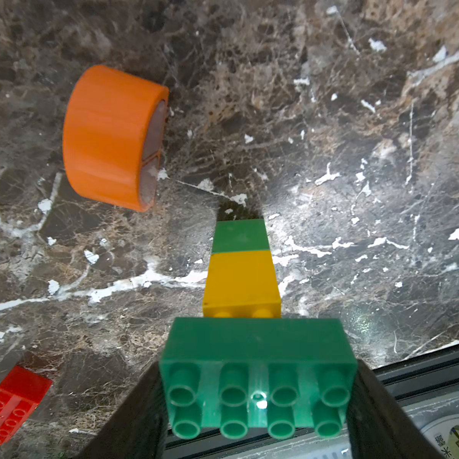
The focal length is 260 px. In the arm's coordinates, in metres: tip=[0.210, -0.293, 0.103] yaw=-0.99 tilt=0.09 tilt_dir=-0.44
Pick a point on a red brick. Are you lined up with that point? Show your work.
Red brick: pixel (10, 406)
Going straight down, the gripper lands at: (255, 375)
Gap right in the picture ≈ -0.189 m
Gap up in the picture ≈ -0.114 m
Picture right, in the arm's axes = (cos(yaw), sin(yaw)) = (cos(-0.99), sin(-0.99)) = (0.549, -0.836)
Picture up, in the arm's axes = (-sin(yaw), cos(yaw)) = (0.836, 0.549)
Move = gap right × picture right + gap up × picture up = -0.189 × (0.549, -0.836) + (-0.114) × (0.836, 0.549) = (-0.199, 0.095) m
Target = tip + move = (0.210, -0.293) + (-0.199, 0.095) = (0.011, -0.198) m
Length of the move = √((-0.199)² + 0.095²) = 0.221 m
Lined up (within 0.02 m)? 0.221 ≥ 0.02, so no
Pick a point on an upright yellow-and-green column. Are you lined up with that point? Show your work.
Upright yellow-and-green column: pixel (240, 274)
Going straight down, the gripper lands at: (255, 375)
Gap right in the picture ≈ -0.004 m
Gap up in the picture ≈ 0.019 m
Picture right, in the arm's axes = (cos(yaw), sin(yaw)) = (cos(-0.99), sin(-0.99)) = (0.549, -0.836)
Picture up, in the arm's axes = (-sin(yaw), cos(yaw)) = (0.836, 0.549)
Move = gap right × picture right + gap up × picture up = -0.004 × (0.549, -0.836) + 0.019 × (0.836, 0.549) = (0.014, 0.014) m
Target = tip + move = (0.210, -0.293) + (0.014, 0.014) = (0.224, -0.279) m
Length of the move = √(0.014² + 0.014²) = 0.01980 m
Lined up (within 0.02 m)? 0.01980 < 0.02, so yes
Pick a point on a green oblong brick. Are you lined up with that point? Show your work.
Green oblong brick: pixel (256, 381)
Going straight down, the gripper lands at: (255, 375)
Gap right in the picture ≈ -0.001 m
Gap up in the picture ≈ 0.011 m (as if seen from straight overhead; perspective puts the point's pixel below the landing spot)
Picture right, in the arm's axes = (cos(yaw), sin(yaw)) = (cos(-0.99), sin(-0.99)) = (0.549, -0.836)
Picture up, in the arm's axes = (-sin(yaw), cos(yaw)) = (0.836, 0.549)
Move = gap right × picture right + gap up × picture up = -0.001 × (0.549, -0.836) + 0.011 × (0.836, 0.549) = (0.009, 0.007) m
Target = tip + move = (0.210, -0.293) + (0.009, 0.007) = (0.219, -0.286) m
Length of the move = √(0.009² + 0.007²) = 0.011 m
Lined up (within 0.02 m)? 0.011 < 0.02, so yes
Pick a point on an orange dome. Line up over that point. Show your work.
Orange dome: pixel (109, 139)
Going straight down, the gripper lands at: (255, 375)
Gap right in the picture ≈ -0.058 m
Gap up in the picture ≈ 0.074 m
Picture right, in the arm's axes = (cos(yaw), sin(yaw)) = (cos(-0.99), sin(-0.99)) = (0.549, -0.836)
Picture up, in the arm's axes = (-sin(yaw), cos(yaw)) = (0.836, 0.549)
Move = gap right × picture right + gap up × picture up = -0.058 × (0.549, -0.836) + 0.074 × (0.836, 0.549) = (0.030, 0.089) m
Target = tip + move = (0.210, -0.293) + (0.030, 0.089) = (0.240, -0.204) m
Length of the move = √(0.030² + 0.089²) = 0.094 m
Lined up to begin with (within 0.02 m)? 0.094 ≥ 0.02, so no
